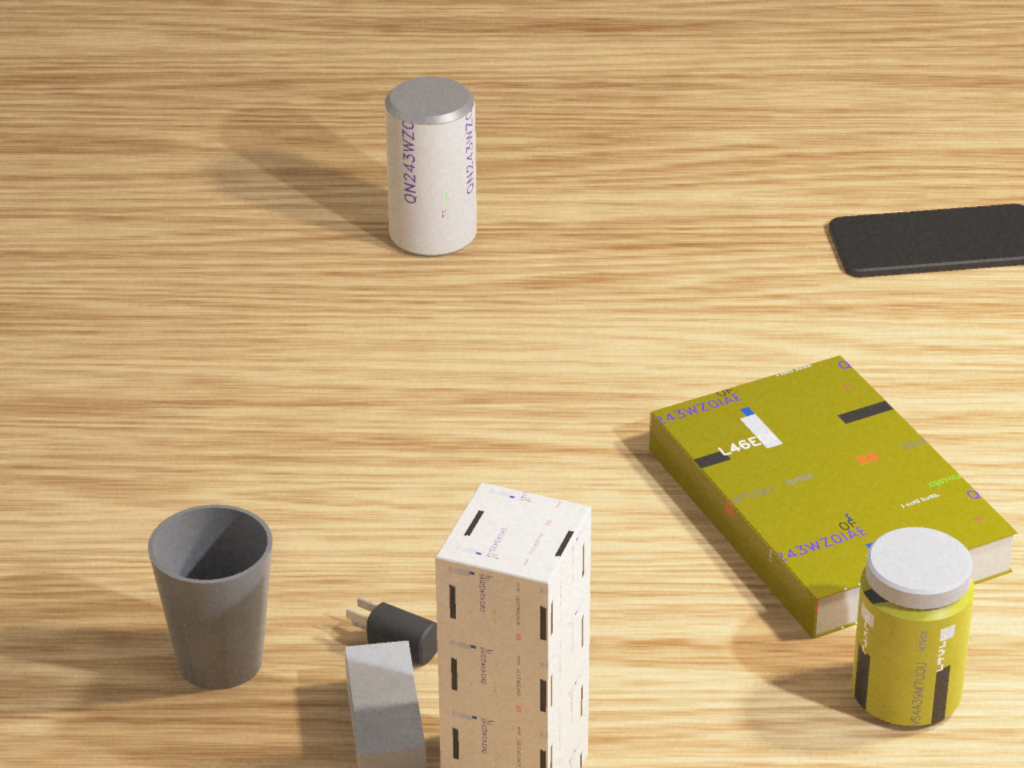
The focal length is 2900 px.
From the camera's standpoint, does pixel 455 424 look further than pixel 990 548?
Yes

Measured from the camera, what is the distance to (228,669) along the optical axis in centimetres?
177.5

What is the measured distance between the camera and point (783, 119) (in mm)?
2334

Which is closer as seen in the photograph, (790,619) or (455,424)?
(790,619)

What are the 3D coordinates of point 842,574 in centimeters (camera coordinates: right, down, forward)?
(20.7, 12.0, 182.1)

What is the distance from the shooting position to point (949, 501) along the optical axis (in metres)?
1.880

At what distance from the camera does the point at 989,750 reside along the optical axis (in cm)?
173.8

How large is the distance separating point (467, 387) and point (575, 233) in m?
0.213

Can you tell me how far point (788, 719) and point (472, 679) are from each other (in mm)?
233

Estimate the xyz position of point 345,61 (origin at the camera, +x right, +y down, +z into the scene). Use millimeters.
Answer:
(-139, -268, 2414)

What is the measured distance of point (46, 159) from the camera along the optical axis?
7.515 ft

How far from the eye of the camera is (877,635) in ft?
5.641

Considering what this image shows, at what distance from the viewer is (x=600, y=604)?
6.067ft

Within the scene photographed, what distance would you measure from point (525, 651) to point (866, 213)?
0.725m

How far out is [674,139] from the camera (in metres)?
2.310

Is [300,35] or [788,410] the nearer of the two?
[788,410]

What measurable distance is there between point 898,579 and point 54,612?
53.9 cm
